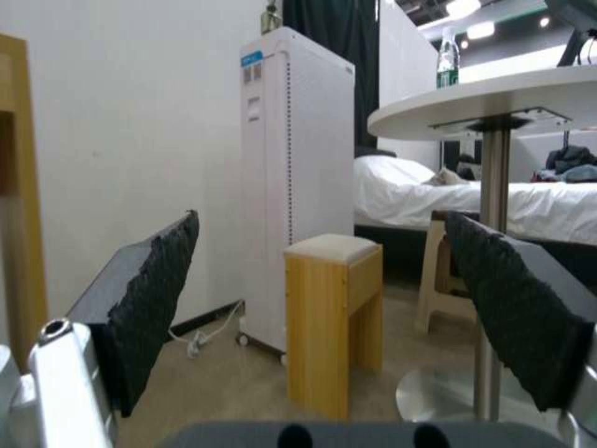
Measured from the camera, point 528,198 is five feet away.
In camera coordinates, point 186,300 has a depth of five feet.
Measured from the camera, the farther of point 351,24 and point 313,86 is point 351,24.
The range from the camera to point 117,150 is four feet.
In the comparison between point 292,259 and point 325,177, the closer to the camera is point 292,259.
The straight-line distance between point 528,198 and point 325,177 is four feet.
